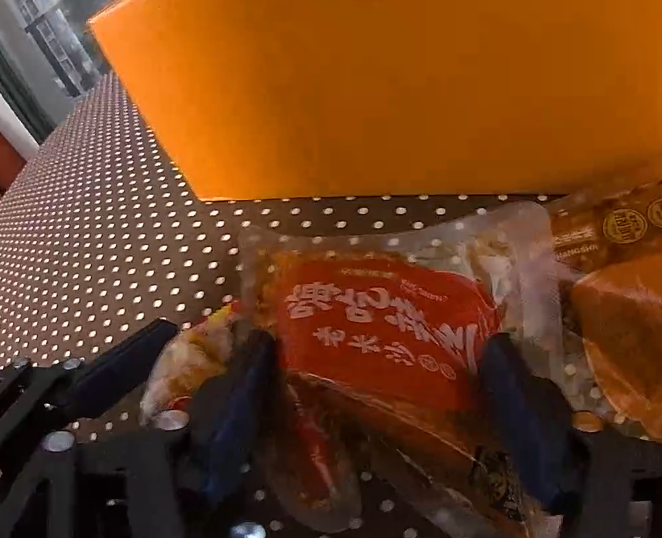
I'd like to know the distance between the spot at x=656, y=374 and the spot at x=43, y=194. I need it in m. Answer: 0.485m
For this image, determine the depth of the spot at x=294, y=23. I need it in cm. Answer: 11.3cm
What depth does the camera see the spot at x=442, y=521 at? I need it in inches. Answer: 3.9in
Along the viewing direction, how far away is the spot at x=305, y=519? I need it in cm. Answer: 11.2cm
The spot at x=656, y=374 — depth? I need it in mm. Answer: 86mm
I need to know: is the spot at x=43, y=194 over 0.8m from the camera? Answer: no
